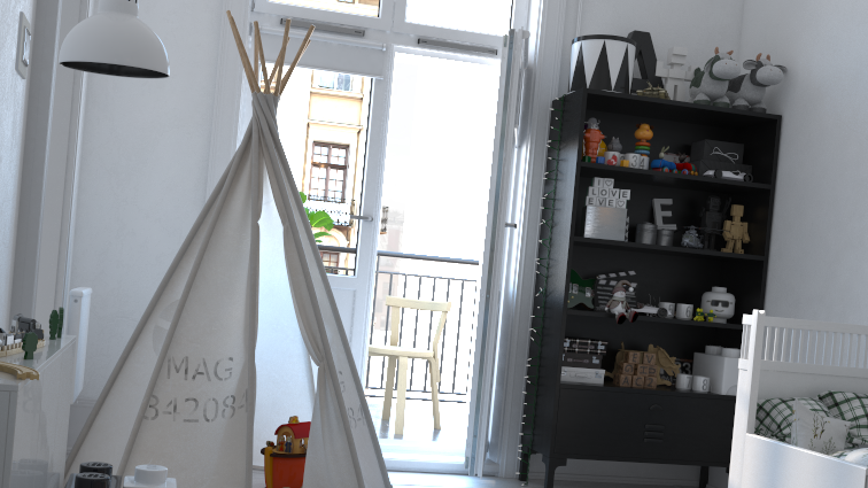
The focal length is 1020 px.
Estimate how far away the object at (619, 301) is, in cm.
421.0
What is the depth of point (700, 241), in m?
4.378
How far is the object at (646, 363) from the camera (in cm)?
449.0
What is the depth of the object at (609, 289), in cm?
448.9
